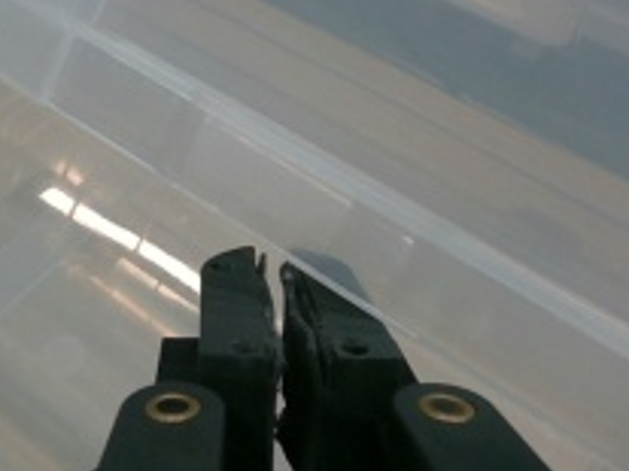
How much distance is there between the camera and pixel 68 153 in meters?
0.381

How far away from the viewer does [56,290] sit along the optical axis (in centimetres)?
32.8

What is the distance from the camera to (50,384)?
299 mm

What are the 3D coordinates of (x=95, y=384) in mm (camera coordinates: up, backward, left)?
(-71, -303, 105)

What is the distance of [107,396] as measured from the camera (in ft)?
0.985

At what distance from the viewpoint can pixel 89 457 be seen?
28.2cm

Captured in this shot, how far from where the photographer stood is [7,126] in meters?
0.385

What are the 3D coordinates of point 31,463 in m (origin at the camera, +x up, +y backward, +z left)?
(-0.102, -0.275, 0.126)

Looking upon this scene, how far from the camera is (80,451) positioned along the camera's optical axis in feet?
0.927

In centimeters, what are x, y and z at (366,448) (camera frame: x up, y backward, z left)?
(-2.7, -8.4, -0.6)

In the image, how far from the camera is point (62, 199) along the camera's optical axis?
36.1cm

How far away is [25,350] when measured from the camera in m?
0.306

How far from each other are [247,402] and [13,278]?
287mm
